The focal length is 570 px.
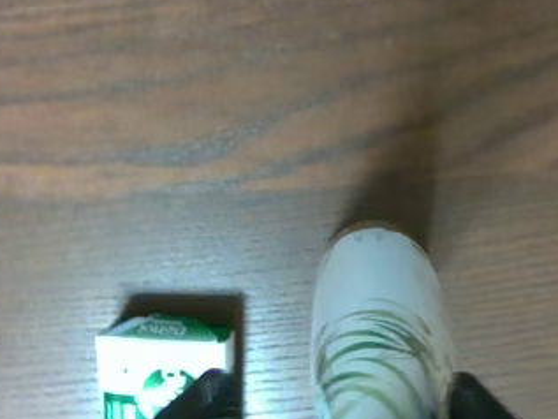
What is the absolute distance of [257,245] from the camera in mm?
265

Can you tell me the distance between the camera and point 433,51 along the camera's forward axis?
9.52 inches

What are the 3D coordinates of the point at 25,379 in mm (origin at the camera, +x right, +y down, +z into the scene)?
(-122, 83, 290)

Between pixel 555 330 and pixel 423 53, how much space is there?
0.461ft

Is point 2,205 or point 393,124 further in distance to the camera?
point 2,205

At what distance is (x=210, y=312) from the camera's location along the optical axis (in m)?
0.27

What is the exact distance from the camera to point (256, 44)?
25.1cm

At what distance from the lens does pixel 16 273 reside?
0.28 meters

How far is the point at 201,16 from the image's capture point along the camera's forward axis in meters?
0.25

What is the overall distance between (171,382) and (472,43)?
19.5 centimetres

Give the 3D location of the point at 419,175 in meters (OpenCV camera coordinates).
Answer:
(0.063, -0.015, 0.251)

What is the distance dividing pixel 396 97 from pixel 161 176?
0.11 metres

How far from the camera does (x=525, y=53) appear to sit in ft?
0.78

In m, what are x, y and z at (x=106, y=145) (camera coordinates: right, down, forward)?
(-0.077, -0.029, 0.266)

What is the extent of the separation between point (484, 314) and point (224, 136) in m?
0.14

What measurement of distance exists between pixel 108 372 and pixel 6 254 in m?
0.08

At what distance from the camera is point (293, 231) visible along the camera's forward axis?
26.2 centimetres

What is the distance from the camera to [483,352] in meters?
0.26

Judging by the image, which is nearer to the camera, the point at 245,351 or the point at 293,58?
the point at 293,58

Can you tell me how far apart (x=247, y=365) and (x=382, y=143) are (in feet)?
0.40

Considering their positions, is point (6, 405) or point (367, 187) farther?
point (6, 405)
